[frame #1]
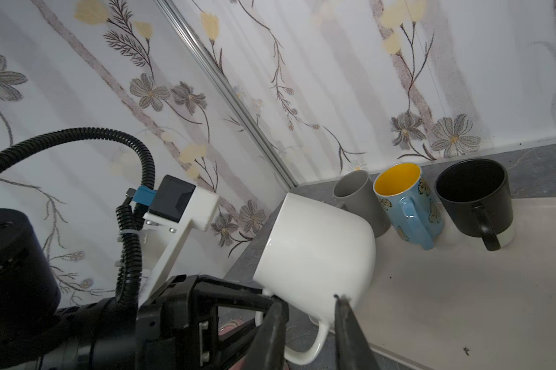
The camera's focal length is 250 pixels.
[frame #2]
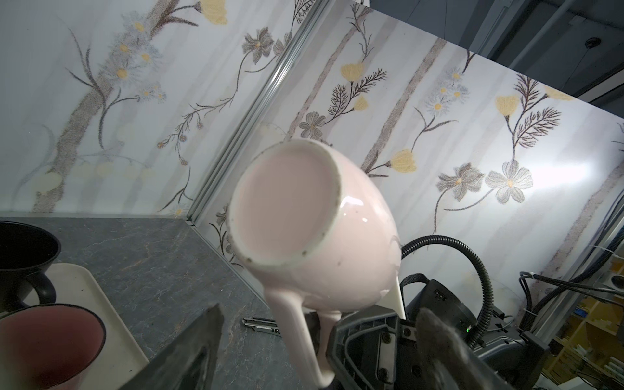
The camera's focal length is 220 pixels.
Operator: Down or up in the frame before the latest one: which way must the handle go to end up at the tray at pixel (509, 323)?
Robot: down
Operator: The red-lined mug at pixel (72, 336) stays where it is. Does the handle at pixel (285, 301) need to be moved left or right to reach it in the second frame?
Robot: left
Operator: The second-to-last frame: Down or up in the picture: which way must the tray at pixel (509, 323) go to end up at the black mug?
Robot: up
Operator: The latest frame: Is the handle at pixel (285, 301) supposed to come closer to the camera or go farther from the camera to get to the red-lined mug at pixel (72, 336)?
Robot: farther
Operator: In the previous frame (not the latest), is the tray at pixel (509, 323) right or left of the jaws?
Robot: right
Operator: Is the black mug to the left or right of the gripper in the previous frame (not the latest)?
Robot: right
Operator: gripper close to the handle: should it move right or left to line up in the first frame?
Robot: right
